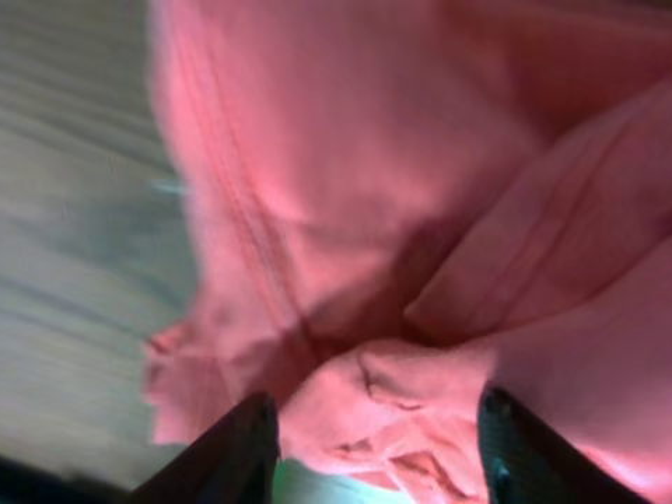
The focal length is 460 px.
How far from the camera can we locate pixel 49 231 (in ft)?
0.637

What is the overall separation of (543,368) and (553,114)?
0.064 m

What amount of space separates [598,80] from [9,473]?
35.5 cm

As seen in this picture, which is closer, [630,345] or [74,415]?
[630,345]

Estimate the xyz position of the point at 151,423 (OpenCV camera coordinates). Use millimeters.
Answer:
(-89, 83, 229)

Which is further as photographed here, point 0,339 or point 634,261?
point 0,339

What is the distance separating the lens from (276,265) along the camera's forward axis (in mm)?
124

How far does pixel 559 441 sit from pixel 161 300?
164 millimetres

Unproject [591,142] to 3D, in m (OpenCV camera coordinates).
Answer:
(0.059, -0.025, 0.099)

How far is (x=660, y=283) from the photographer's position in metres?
0.097

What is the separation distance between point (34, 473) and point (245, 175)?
271 mm

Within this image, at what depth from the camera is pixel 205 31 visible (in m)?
0.101

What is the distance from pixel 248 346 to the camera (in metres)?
0.143

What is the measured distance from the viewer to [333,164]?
0.109m

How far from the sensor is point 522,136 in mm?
108

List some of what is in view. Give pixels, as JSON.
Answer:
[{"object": "shirt", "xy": [389, 412]}]

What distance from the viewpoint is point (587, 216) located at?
0.326 ft

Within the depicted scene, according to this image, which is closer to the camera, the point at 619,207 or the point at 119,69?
the point at 619,207
